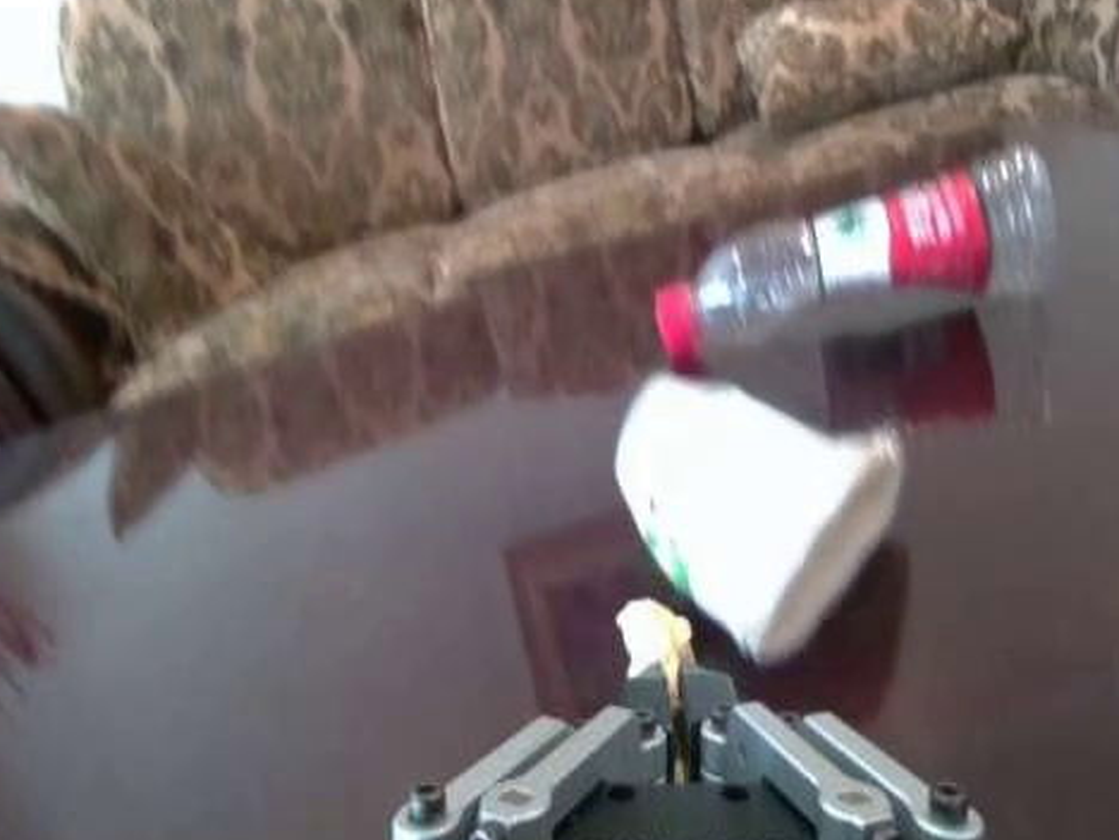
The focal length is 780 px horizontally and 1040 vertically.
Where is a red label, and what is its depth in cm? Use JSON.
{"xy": [938, 230], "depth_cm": 43.5}
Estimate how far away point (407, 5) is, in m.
1.628
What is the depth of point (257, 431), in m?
0.582
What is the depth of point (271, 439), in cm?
56.1
